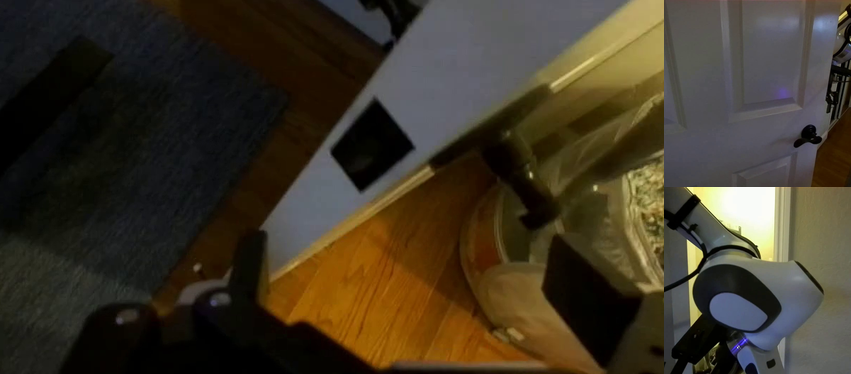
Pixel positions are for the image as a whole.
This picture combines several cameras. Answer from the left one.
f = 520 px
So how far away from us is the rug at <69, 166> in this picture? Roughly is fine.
It's roughly 105 cm from the lens.
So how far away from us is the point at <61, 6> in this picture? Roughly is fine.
It's roughly 115 cm from the lens.
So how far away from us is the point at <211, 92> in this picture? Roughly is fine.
It's roughly 120 cm from the lens.
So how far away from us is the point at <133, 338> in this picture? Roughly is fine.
It's roughly 10 cm from the lens.
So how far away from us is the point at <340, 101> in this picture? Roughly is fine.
It's roughly 130 cm from the lens.
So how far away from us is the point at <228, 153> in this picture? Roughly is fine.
It's roughly 117 cm from the lens.
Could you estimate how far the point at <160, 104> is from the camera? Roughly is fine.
It's roughly 115 cm from the lens.
